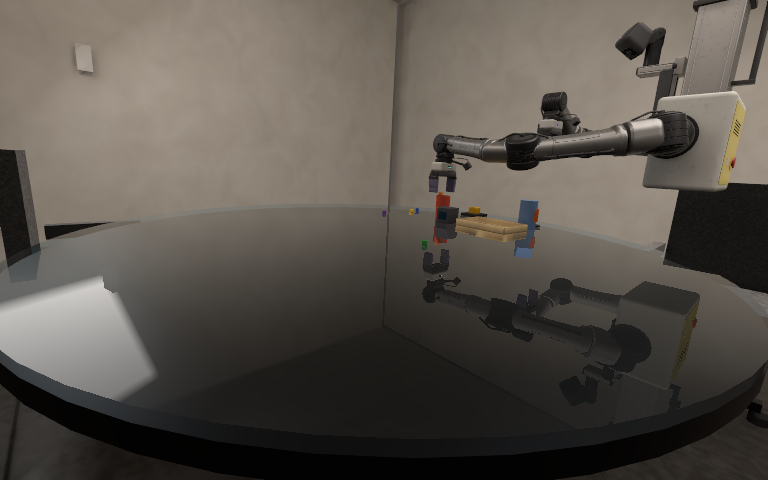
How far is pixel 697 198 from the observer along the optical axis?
5.455 ft

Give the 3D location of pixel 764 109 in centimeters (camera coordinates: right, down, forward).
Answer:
(274.6, -94.2, 256.0)

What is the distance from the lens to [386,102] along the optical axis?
16.587ft

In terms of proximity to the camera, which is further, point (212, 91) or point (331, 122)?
point (331, 122)

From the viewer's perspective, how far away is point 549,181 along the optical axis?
3.744 m

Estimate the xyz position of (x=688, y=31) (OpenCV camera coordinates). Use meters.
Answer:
(2.418, -1.656, 2.818)

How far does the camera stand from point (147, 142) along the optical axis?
3.284m

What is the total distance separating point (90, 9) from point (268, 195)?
2.119m

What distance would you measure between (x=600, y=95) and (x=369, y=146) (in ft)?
9.161

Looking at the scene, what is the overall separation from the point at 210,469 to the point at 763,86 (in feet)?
12.720

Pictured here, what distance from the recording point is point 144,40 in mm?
3133

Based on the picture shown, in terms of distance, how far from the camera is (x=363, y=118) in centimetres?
484.3

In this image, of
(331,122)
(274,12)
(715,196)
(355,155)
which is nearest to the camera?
(715,196)

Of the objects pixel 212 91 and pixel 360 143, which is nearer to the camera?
pixel 212 91

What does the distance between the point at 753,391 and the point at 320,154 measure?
14.594ft

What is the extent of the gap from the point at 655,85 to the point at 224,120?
4.016 metres

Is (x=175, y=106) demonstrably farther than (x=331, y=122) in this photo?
No

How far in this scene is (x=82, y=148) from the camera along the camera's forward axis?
2.992 meters

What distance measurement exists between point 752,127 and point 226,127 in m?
4.511

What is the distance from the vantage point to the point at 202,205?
12.124 feet

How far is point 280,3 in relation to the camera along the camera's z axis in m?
3.842

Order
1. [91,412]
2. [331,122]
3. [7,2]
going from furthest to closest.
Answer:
[331,122] → [7,2] → [91,412]

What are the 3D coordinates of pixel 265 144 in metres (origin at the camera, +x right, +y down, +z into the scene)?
(-1.341, -1.081, 4.016)
